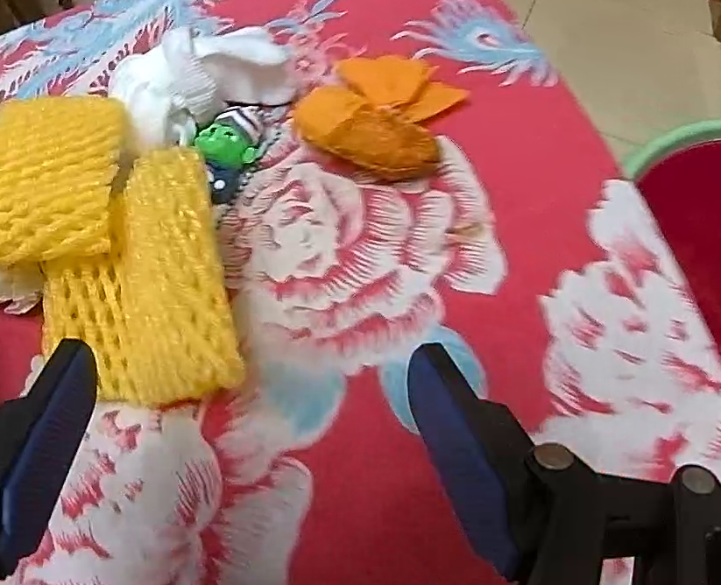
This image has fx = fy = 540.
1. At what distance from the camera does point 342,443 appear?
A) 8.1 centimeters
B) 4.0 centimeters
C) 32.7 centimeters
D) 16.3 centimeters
D) 16.3 centimeters
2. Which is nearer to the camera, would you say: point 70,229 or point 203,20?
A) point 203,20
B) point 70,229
B) point 70,229
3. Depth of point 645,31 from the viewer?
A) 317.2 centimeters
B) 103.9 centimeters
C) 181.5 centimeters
B) 103.9 centimeters
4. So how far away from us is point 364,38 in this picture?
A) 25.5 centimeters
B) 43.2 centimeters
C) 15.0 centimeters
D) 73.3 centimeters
A) 25.5 centimeters
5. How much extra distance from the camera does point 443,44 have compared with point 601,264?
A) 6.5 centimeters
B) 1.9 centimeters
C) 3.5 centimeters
A) 6.5 centimeters
